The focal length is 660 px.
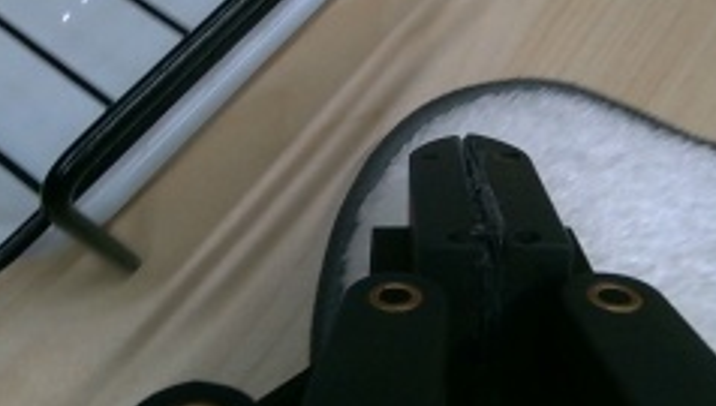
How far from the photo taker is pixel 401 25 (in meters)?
0.160

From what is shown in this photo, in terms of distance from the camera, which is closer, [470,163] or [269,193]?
[470,163]

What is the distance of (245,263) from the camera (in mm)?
138

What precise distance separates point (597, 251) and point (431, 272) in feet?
0.234

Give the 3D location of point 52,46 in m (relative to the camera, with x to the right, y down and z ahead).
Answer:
(-0.070, -0.036, 0.153)

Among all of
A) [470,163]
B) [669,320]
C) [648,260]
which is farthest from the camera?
[648,260]

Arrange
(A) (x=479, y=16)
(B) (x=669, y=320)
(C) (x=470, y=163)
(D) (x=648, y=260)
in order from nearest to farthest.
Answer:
(B) (x=669, y=320) < (C) (x=470, y=163) < (D) (x=648, y=260) < (A) (x=479, y=16)

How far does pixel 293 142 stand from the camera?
0.485ft

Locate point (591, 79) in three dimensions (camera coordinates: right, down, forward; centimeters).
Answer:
(5.7, -3.0, 15.4)

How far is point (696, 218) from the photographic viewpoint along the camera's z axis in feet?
0.459

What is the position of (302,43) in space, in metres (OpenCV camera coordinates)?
(-0.013, -0.039, 0.158)

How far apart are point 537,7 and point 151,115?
103 millimetres

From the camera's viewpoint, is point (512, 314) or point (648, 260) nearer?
point (512, 314)

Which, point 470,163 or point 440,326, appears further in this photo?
point 470,163

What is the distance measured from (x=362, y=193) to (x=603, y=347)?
85mm

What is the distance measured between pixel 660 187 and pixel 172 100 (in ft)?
0.345

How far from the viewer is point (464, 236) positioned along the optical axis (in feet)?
0.267

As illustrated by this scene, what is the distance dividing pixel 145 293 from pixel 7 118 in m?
0.050

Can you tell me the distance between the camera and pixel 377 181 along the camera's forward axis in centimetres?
14.4

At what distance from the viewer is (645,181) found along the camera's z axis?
14.3 centimetres

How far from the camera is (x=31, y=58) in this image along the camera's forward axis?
0.498 ft

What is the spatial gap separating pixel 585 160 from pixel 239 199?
3.06 inches

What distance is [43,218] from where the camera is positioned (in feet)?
0.343
